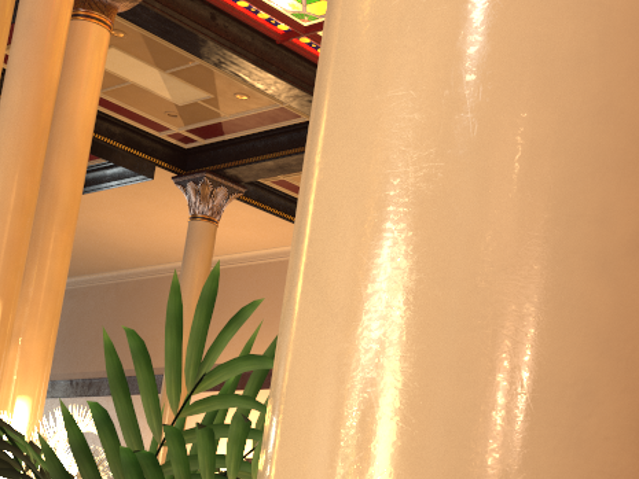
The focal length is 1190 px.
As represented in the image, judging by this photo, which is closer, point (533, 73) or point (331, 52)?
point (533, 73)

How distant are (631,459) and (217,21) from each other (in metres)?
11.2

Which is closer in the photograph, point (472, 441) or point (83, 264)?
point (472, 441)

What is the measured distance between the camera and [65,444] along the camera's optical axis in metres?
9.37

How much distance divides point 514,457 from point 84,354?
74.4 ft

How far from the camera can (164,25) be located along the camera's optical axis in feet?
38.0

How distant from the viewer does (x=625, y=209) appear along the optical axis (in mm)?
818

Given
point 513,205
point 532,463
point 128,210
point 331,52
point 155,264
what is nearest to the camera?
point 532,463

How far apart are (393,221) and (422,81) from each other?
0.34 feet

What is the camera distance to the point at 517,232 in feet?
2.64

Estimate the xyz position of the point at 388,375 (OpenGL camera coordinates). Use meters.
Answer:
(0.05, -0.09, -0.80)

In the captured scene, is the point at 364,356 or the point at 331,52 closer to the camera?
the point at 364,356

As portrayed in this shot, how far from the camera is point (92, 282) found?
23.4 metres

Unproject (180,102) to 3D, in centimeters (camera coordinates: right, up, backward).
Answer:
(-151, 148, -1411)

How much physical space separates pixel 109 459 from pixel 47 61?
7.95 metres

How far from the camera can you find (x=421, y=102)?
33.7 inches

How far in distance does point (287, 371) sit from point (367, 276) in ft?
0.33

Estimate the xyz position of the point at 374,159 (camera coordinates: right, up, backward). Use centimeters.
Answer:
(4, 6, -87)

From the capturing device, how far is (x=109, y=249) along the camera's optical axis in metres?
21.4

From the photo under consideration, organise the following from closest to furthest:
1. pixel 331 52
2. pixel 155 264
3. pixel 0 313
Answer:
pixel 331 52 < pixel 0 313 < pixel 155 264

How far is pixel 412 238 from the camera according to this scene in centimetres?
82

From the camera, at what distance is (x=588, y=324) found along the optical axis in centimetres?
79
